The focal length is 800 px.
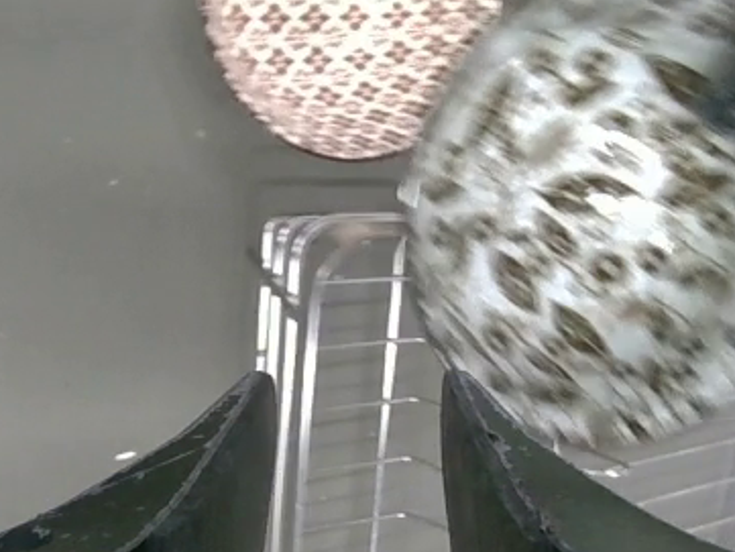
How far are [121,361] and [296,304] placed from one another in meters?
0.08

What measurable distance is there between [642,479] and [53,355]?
374mm

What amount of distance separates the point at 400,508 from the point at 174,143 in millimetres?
226

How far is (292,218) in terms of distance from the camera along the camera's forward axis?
35.3cm

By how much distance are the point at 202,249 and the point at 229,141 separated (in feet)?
0.15

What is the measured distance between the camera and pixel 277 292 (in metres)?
0.36

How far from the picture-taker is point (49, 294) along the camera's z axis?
1.031 feet

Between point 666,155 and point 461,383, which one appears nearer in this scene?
point 461,383

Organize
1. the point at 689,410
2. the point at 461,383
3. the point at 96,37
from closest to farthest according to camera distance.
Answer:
the point at 461,383 → the point at 689,410 → the point at 96,37

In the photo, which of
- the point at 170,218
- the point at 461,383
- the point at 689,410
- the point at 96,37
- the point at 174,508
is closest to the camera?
the point at 174,508

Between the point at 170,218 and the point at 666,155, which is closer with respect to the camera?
the point at 666,155

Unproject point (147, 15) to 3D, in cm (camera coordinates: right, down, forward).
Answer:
(-8.4, -9.9, 30.5)

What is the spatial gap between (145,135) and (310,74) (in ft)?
0.23

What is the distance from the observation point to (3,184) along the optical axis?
0.30m

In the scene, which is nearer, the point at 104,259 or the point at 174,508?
the point at 174,508

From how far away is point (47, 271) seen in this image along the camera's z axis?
312 mm

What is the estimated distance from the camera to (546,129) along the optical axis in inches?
8.96

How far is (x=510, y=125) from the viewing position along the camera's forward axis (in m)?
0.22

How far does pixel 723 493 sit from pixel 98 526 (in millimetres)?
572

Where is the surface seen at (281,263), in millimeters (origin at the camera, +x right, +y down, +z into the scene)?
(-38, -5, 355)

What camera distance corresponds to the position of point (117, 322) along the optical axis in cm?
32.9

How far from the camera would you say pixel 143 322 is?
0.34 metres

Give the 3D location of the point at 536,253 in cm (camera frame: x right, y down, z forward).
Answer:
(5.0, -0.7, 23.5)
